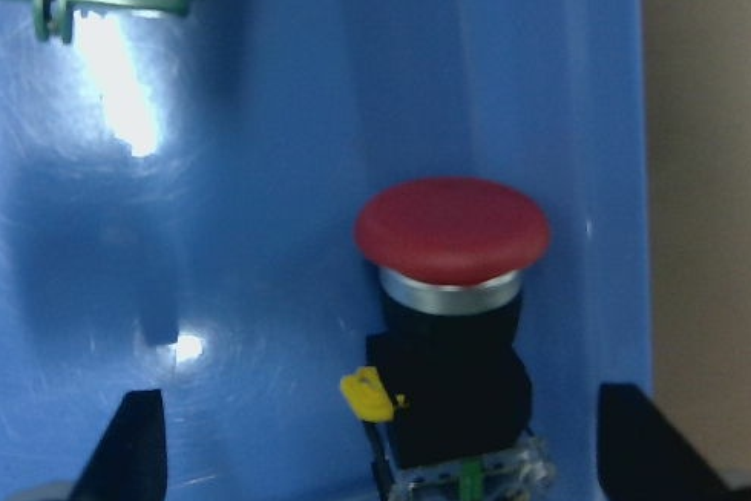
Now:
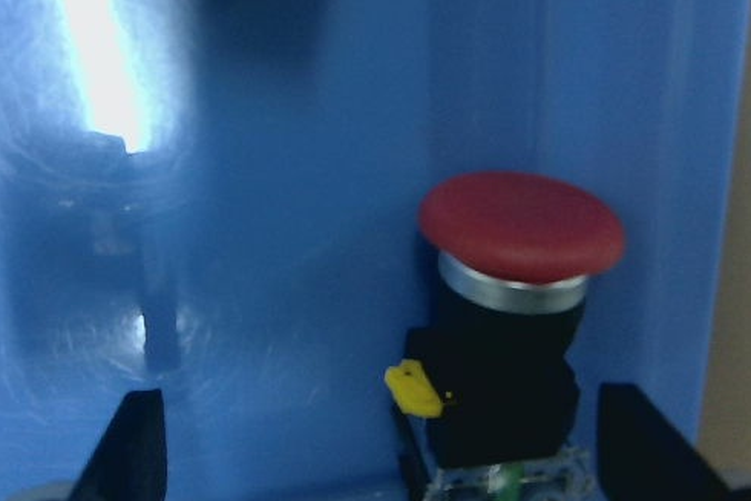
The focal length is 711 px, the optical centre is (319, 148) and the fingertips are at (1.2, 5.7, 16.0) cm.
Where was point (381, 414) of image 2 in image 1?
[352, 421]
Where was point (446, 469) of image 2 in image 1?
[406, 469]
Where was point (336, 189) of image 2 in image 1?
[279, 208]
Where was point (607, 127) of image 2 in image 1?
[526, 126]
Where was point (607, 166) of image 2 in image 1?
[532, 162]
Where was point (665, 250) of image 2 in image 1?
[594, 238]
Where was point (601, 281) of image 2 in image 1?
[537, 273]
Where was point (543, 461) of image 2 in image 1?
[502, 454]
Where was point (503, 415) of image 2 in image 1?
[455, 413]
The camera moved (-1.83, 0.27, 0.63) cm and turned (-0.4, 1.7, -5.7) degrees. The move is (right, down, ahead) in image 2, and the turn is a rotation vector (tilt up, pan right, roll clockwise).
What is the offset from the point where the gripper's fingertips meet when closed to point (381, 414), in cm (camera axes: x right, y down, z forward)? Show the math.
Match in image 1: (352, 421)
Lens distortion: small
Corrected for the turn = (352, 421) rotated by (0.4, -1.7, 5.7) degrees = (304, 416)
Disparity in x = 304 - 381 = -77 px
Pixels from centre = 304 - 319 = -15 px
Depth = (focal length · move right - pixels from centre · move ahead) / disparity = (711 · (-1.83) - (-15) · 0.63) / (-77) = (-1301.13 - (-9.45)) / (-77) = -1291.68 / (-77) = 16.8 cm
Right of the camera = (x - centre x) · depth / focal length = (381 - 319) · 16.8 / 711 = 1.5 cm
Down from the camera = (y - centre y) · depth / focal length = (414 - 148) · 16.8 / 711 = 6.3 cm
From the fingertips = (right, down, depth) - fingertips = (1.5, 6.3, 16.8) - (1.2, 5.7, 16.0) = (0.3, 0.6, 0.8) cm
Would the fingertips close on that exact spot? maybe
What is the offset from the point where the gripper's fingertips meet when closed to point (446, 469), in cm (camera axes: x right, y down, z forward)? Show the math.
Match in image 1: (406, 469)
Lens distortion: small
Corrected for the turn = (406, 469) rotated by (0.4, -1.7, 5.7) degrees = (353, 468)
Disparity in x = 353 - 446 = -93 px
Pixels from centre = 353 - 319 = 34 px
Depth = (focal length · move right - pixels from centre · move ahead) / disparity = (711 · (-1.83) - 34 · 0.63) / (-93) = (-1301.13 - 21.42) / (-93) = -1322.55 / (-93) = 14.2 cm
Right of the camera = (x - centre x) · depth / focal length = (446 - 319) · 14.2 / 711 = 2.5 cm
Down from the camera = (y - centre y) · depth / focal length = (469 - 148) · 14.2 / 711 = 6.4 cm
From the fingertips = (right, down, depth) - fingertips = (2.5, 6.4, 14.2) - (1.2, 5.7, 16.0) = (1.3, 0.7, -1.8) cm
Would the fingertips close on that exact spot? yes
